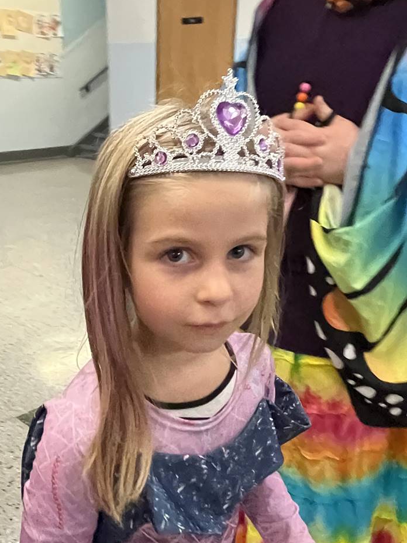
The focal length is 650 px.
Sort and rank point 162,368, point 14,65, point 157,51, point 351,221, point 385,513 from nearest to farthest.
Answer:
point 162,368 < point 351,221 < point 385,513 < point 157,51 < point 14,65

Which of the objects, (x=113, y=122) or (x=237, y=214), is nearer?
(x=237, y=214)

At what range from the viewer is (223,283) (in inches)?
22.6

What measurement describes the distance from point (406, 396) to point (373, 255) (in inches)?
9.1

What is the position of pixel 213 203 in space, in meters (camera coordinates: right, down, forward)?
(0.01, -0.06, 0.58)

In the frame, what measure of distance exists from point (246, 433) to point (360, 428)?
485mm

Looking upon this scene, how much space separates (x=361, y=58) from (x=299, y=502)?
752 mm

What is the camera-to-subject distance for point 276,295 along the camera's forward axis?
2.66ft

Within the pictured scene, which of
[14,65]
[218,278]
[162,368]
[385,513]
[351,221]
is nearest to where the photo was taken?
[218,278]

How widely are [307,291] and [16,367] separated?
183cm

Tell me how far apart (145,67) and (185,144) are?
6096 mm

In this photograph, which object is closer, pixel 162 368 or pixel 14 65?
pixel 162 368

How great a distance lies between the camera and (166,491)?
2.21 ft

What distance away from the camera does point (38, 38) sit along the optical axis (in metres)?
8.45

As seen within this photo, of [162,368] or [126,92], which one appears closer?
[162,368]

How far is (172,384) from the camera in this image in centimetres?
69

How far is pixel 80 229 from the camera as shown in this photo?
670 millimetres

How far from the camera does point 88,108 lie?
30.0ft

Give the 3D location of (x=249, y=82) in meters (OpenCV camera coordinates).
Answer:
(0.07, -0.31, 1.16)

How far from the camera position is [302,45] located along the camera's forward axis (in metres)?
1.11

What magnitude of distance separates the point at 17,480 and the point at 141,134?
5.17 feet

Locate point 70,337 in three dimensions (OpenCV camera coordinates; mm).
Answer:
(-609, 302, 2936)

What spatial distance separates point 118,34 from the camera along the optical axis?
6605mm
